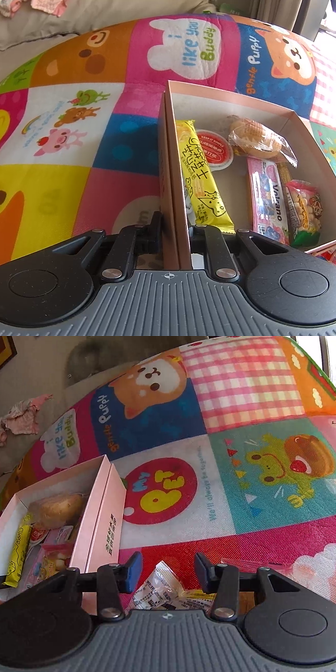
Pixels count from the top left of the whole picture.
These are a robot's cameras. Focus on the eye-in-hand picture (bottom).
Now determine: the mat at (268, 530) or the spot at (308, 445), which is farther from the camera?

the spot at (308, 445)

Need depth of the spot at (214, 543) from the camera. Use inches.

Roughly 7.2 inches from the viewpoint.

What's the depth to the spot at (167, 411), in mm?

I'd say 300 millimetres.

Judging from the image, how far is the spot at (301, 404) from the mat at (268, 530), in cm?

About 26.5 centimetres, straight-line.

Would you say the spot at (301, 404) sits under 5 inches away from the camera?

No.

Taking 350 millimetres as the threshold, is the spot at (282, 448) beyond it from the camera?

No.

